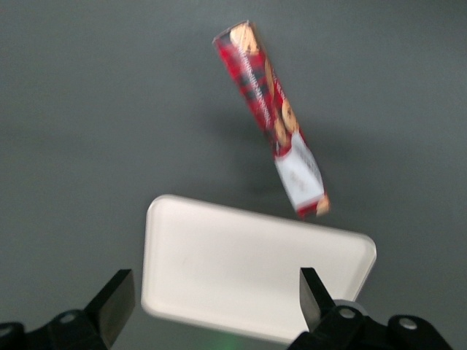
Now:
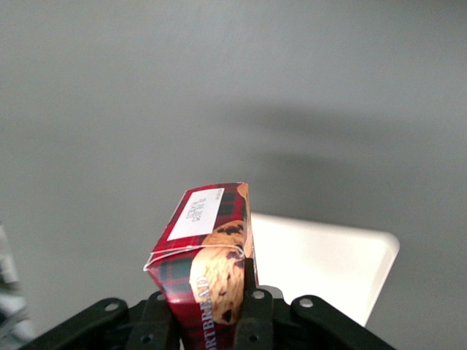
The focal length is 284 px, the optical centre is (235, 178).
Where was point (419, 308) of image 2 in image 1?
[411, 274]
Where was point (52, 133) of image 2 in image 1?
[23, 80]
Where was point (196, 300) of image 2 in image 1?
moved
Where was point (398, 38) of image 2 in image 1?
out of view
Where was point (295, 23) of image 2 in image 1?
out of view
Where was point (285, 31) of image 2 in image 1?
out of view
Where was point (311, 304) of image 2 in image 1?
on the gripper
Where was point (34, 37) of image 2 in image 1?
out of view
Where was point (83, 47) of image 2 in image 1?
out of view
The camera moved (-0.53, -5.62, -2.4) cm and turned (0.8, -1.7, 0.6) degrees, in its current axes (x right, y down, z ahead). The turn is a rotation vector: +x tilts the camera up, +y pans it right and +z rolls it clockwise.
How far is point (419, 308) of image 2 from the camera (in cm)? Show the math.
In image 1: (411, 274)
Lens distortion: small
With the camera's turn undone = (411, 274) rotated by (-0.8, 1.7, -0.6) degrees = (425, 278)
Parallax in y = 278 - 308 = -30 px
Pixels from centre = 278 - 178 = 100 px
Depth = (focal length * move down - pixels from centre * move ahead) / parallax = (284 * (-5.62) - 100 * (-2.4)) / (-30) = (-1596.08 - (-240)) / (-30) = -1356.08 / (-30) = 45.2 cm
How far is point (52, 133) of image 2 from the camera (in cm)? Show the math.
In image 1: (23, 80)
Lens distortion: small
With the camera's turn undone = (23, 80) rotated by (-0.8, 1.7, -0.6) degrees = (36, 89)
Parallax in y = 89 - 133 = -44 px
Pixels from centre = 89 - 178 = -89 px
Depth = (focal length * move down - pixels from centre * move ahead) / parallax = (284 * (-5.62) - (-89) * (-2.4)) / (-44) = (-1596.08 - 213.6) / (-44) = -1809.68 / (-44) = 41.1 cm
